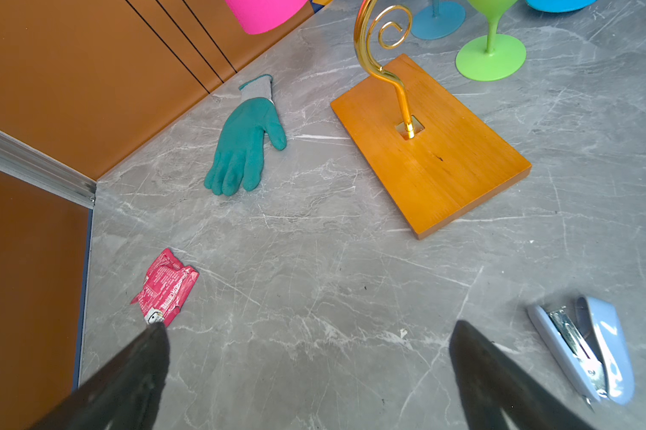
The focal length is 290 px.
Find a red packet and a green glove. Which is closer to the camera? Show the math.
Red packet: at (170, 279), depth ~ 38.2 cm
Green glove: at (239, 154), depth ~ 43.6 cm
Compare the depths: 38.2 < 43.6
Closer to the camera: red packet
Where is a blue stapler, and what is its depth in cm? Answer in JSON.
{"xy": [589, 350], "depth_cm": 19.5}
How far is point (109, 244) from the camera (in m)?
0.491
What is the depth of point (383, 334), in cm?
26.6
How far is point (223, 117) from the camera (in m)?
0.528
